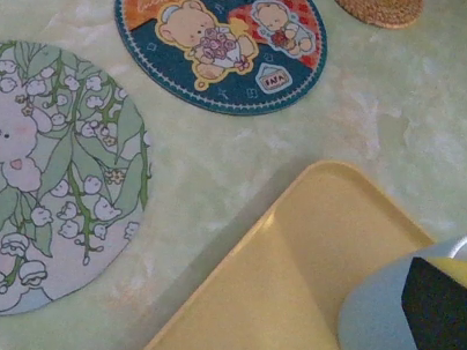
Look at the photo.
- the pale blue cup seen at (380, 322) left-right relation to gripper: Right
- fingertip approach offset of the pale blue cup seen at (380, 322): 0.078 meters
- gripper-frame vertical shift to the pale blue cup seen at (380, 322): Down 0.132 meters
